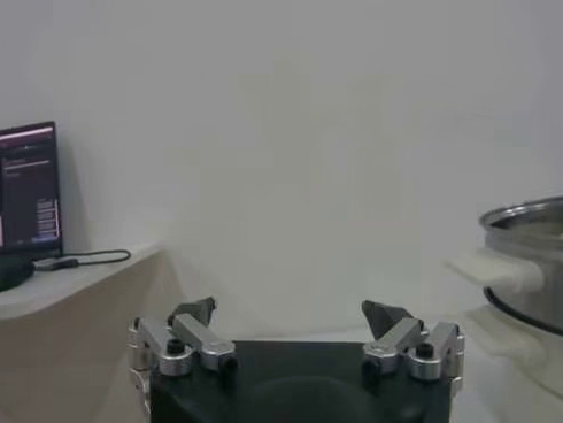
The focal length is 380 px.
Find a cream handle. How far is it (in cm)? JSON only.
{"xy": [492, 269], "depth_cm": 30.8}
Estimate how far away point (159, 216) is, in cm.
73.8
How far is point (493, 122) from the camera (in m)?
0.637
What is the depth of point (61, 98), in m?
0.761
